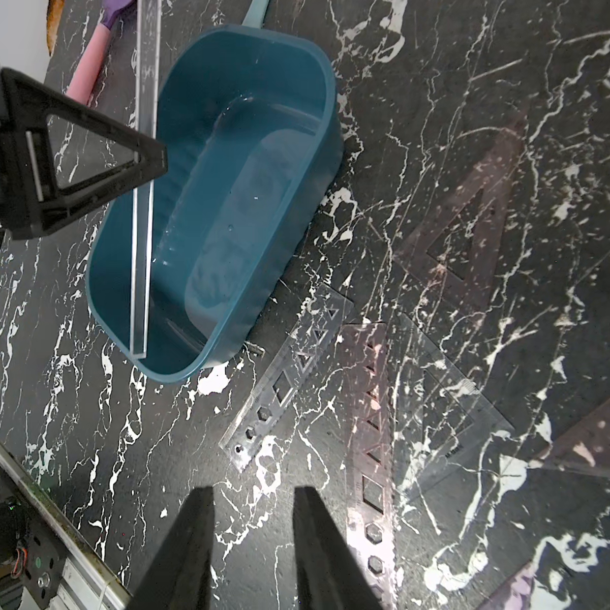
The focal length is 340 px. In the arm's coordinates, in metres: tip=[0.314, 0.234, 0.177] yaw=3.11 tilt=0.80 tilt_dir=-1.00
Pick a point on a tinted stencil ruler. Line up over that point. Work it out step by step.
Tinted stencil ruler: at (371, 448)
Spot straight below the gripper: (384, 426)
Offset right in the picture ≈ -0.010 m
Offset up in the picture ≈ -0.014 m
Picture right, in the arm's axes = (cos(yaw), sin(yaw)) = (cos(3.11), sin(3.11)) = (-1.000, 0.032)
Picture up, in the arm's axes = (-sin(yaw), cos(yaw)) = (-0.032, -1.000)
Move = offset right × picture right + offset up × picture up = -0.010 × (-1.000, 0.032) + (-0.014) × (-0.032, -1.000) = (0.010, 0.014) m
Goal = tip + move = (0.314, 0.234) + (0.010, 0.014) = (0.324, 0.248) m
Distance to move = √(0.010² + 0.014²) = 0.017 m
Lined up before the move (within 0.02 m)? 0.017 < 0.02, so yes
